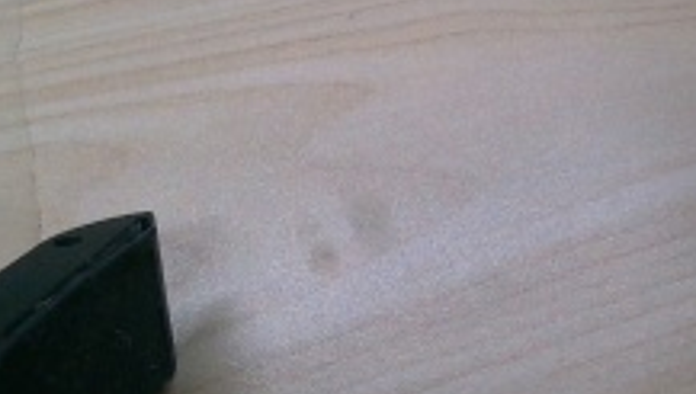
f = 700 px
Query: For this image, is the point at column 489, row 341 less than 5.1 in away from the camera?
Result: yes
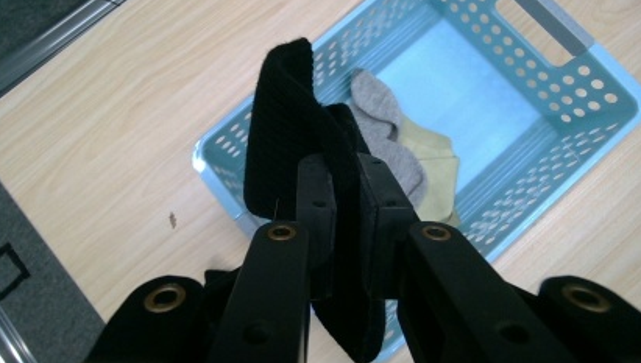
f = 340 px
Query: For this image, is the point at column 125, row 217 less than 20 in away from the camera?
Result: yes
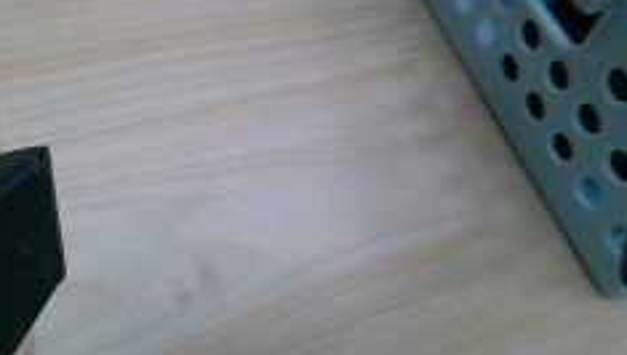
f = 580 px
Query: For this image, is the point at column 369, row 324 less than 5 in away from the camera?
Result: no
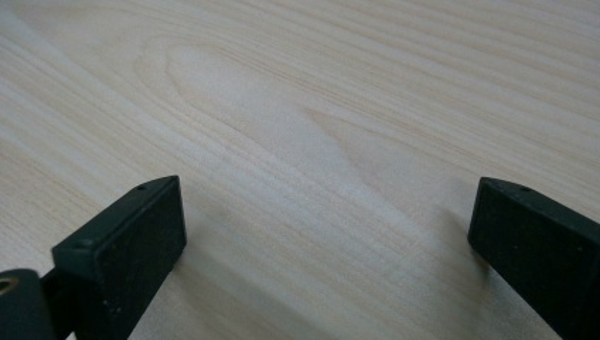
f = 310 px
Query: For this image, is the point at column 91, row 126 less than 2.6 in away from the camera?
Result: no
